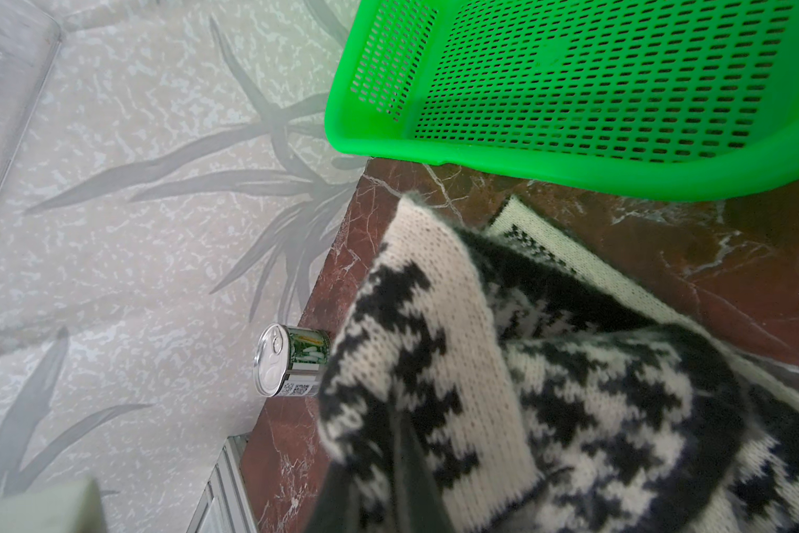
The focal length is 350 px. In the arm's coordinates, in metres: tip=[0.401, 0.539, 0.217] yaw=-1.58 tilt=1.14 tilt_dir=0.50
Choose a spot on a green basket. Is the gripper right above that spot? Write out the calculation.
Green basket: pixel (653, 52)
Going straight down, the gripper lands at: (612, 420)
Gap right in the image ≈ 0.084 m
Gap up in the image ≈ 0.218 m
Image right, in the arm's axes = (cos(yaw), sin(yaw)) = (cos(-1.58), sin(-1.58)) = (-0.009, -1.000)
Image up, in the arm's axes = (-sin(yaw), cos(yaw)) = (1.000, -0.009)
Move = gap right · image right + gap up · image up = 0.084 · (-0.009, -1.000) + 0.218 · (1.000, -0.009) = (0.217, -0.086) m
New position = tip + move = (0.401, 0.539) + (0.217, -0.086) = (0.618, 0.453) m
Length of the move = √(0.217² + (-0.086)²) = 0.233 m
Lined up (within 0.02 m)? 0.233 ≥ 0.02, so no
